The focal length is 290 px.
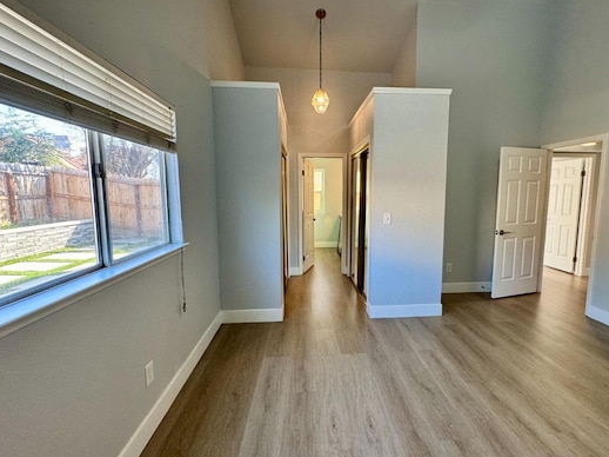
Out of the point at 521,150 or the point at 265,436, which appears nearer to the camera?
the point at 265,436

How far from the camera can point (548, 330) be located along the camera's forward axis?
271cm

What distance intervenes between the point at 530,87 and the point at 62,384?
5.25m

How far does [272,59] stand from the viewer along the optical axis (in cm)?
455

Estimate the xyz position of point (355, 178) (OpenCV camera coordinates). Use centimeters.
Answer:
(81, -76, 433)

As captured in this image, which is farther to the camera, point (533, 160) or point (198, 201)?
point (533, 160)

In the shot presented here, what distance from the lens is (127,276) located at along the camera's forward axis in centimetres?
147

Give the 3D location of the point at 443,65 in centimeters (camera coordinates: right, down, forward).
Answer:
(181, -210, 355)

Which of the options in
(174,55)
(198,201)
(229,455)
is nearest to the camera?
(229,455)

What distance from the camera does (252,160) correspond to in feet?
9.57

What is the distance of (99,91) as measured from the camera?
1.32m

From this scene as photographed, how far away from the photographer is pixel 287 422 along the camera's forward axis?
1.73 meters

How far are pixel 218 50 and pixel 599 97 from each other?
13.6ft

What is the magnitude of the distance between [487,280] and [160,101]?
4.30 m

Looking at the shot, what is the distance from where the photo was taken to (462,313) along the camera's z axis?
317cm

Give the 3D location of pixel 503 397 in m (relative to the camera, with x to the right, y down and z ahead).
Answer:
(1.35, 1.14, 1.82)

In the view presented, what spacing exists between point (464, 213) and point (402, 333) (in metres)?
2.04

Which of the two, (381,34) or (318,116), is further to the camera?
(318,116)

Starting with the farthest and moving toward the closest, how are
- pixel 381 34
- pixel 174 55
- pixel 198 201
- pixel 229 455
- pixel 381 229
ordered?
pixel 381 34 > pixel 381 229 > pixel 198 201 > pixel 174 55 > pixel 229 455

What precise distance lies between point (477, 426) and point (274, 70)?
5.07m

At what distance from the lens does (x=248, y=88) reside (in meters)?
2.84

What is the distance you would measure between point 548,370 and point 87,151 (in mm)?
3284

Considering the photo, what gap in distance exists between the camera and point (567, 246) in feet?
15.4
